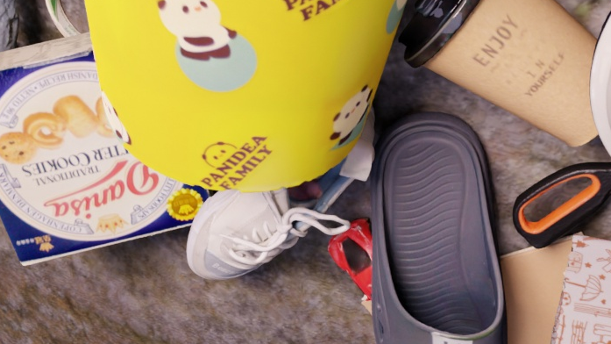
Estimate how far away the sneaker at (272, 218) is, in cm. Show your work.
Edge pixels: (186, 258), (372, 161)
True size parallel to the image plane ≈ 17.1 cm
Size in the image = √((372 - 186)² + (258 - 161)²) = 210 px
Focal length ≈ 800 px
Distance from the camera = focal length · true size / size in the image = 800 · 17.1 / 210 = 65.1 cm
